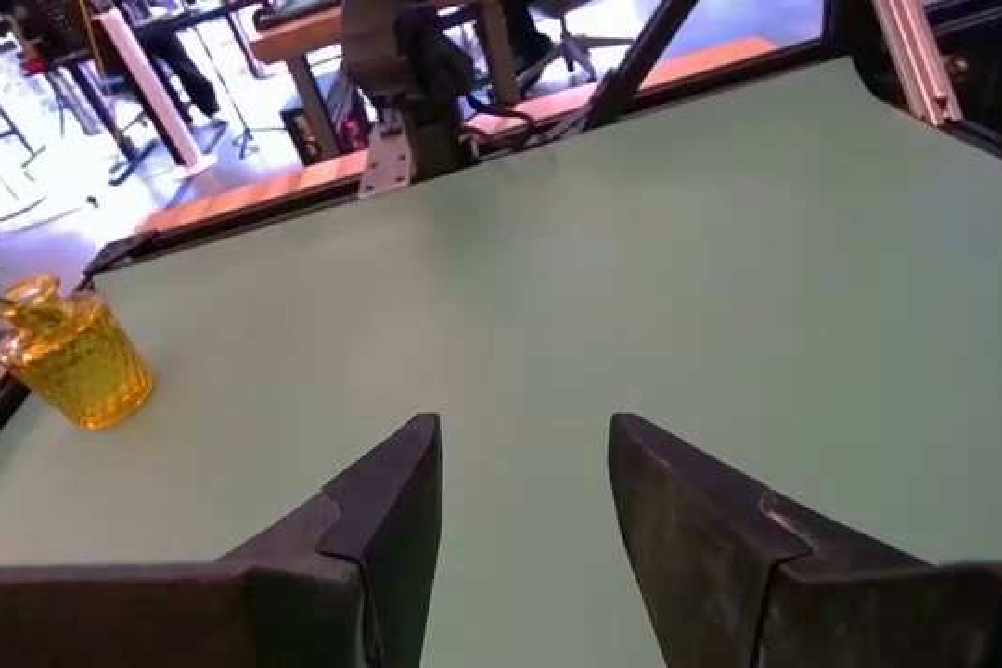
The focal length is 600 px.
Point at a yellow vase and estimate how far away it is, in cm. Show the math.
Position in the image: (77, 353)
Edge pixels: (12, 290), (134, 412)
Size in pixels = √((134 - 12)² + (412 - 290)²) = 173 px
Actual size ≈ 10.8 cm
Distance from the camera = focal length · actual size / size in pixels = 600 · 10.8 / 173 = 37.5 cm
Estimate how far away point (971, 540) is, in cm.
21.2
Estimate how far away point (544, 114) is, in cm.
60.5
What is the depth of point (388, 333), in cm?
40.8
